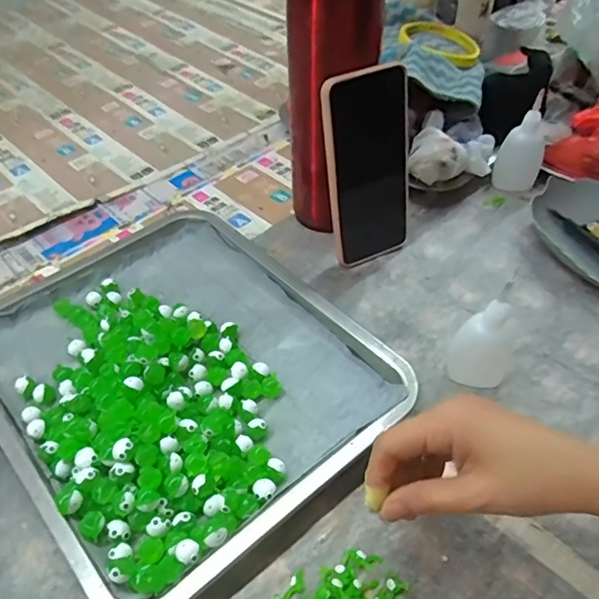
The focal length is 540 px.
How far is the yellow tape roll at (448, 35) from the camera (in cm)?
61.7
